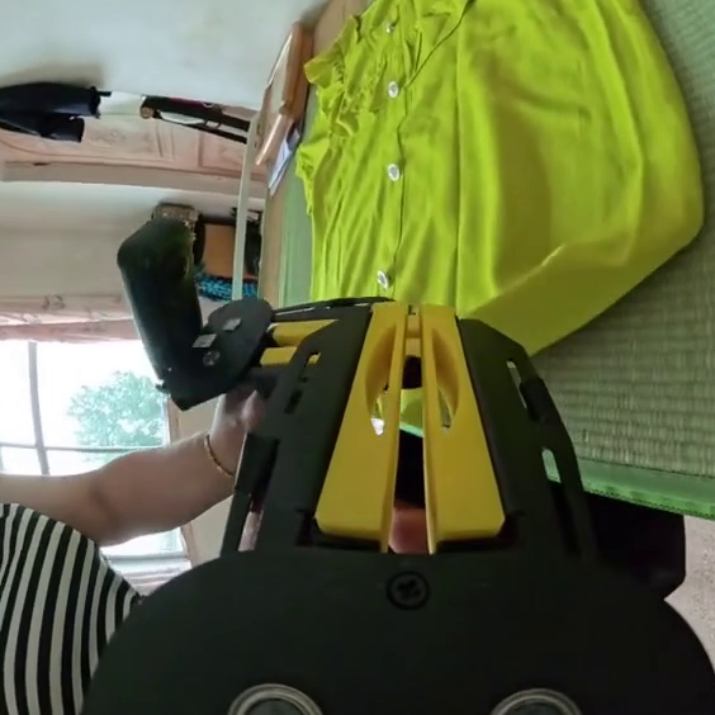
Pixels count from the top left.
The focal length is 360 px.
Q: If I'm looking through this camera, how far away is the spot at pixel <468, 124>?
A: 31.4 cm
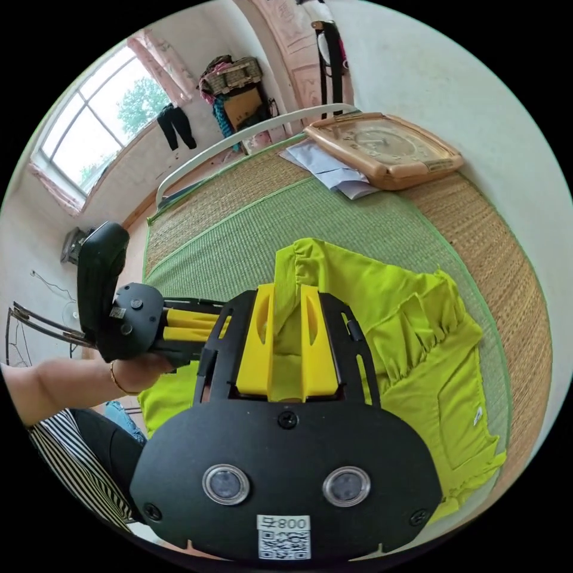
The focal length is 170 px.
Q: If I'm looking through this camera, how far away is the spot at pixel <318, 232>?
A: 35.2 cm
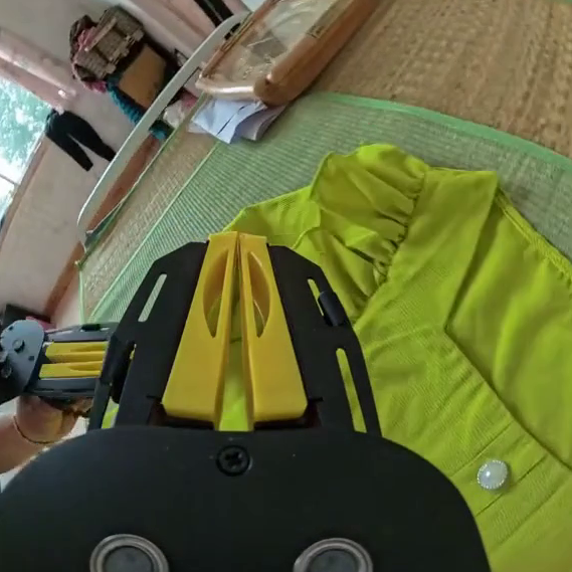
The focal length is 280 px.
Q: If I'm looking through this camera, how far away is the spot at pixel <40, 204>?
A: 295.5 cm
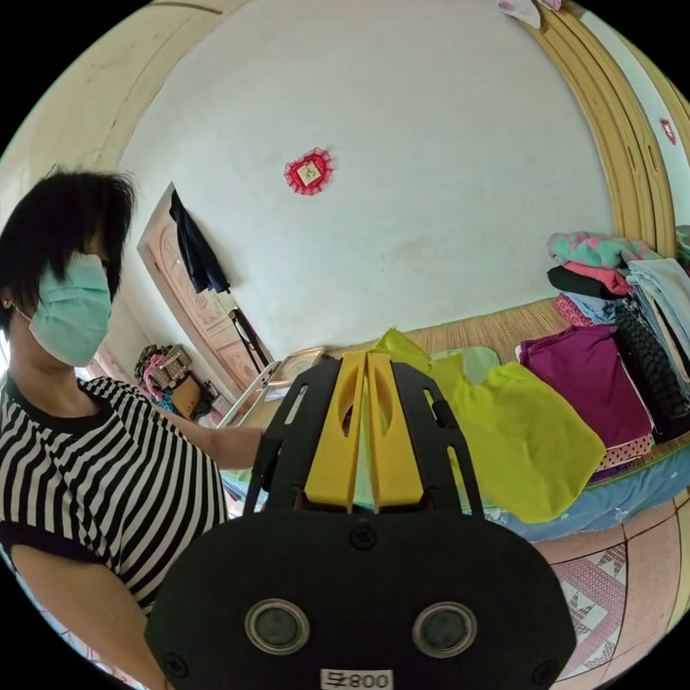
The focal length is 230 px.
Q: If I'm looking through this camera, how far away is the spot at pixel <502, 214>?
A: 95.2 cm
